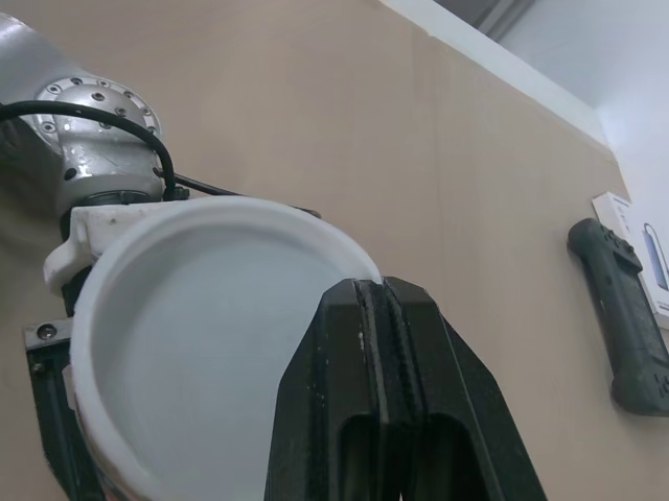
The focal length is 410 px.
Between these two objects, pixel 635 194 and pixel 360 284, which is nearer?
pixel 360 284

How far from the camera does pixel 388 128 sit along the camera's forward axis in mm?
403

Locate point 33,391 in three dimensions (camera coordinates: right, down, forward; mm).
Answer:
(-112, 52, 154)

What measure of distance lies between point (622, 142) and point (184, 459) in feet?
2.65

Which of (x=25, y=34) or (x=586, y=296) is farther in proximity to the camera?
(x=586, y=296)

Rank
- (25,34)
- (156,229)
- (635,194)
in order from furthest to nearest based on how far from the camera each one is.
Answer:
(635,194)
(25,34)
(156,229)

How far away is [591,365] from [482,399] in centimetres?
39.8

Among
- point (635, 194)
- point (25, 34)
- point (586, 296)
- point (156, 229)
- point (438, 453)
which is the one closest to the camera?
point (438, 453)

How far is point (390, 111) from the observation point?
1.375 ft

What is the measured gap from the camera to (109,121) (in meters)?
0.19

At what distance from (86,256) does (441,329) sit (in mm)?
151

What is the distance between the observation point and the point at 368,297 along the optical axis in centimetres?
8.4

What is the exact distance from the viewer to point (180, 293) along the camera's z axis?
0.09 m

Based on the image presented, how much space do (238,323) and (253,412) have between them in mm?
20

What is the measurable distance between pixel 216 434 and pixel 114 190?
14.5 centimetres

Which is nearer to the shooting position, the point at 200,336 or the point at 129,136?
the point at 200,336

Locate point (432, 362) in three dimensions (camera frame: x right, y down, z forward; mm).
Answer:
(15, 17, 64)

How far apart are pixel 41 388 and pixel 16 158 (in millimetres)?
110

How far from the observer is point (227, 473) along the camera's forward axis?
0.08 m

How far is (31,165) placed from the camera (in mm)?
193

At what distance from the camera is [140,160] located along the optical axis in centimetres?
20.0

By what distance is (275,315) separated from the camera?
10.0 cm

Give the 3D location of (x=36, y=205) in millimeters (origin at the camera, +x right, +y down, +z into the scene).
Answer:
(-161, -26, 224)
